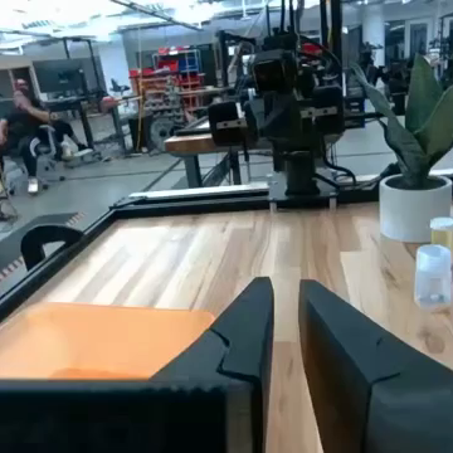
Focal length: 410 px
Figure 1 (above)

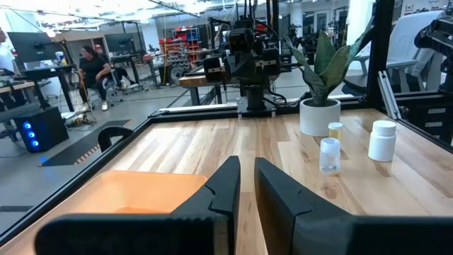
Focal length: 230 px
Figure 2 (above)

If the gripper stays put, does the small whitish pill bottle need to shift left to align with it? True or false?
true

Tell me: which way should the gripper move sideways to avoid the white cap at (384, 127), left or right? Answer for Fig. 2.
left

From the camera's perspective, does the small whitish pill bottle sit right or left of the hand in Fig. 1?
right

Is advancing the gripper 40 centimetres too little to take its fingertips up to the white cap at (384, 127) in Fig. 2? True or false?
false

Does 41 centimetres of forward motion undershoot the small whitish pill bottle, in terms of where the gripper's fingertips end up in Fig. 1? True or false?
false

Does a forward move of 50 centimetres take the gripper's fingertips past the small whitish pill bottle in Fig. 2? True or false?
true

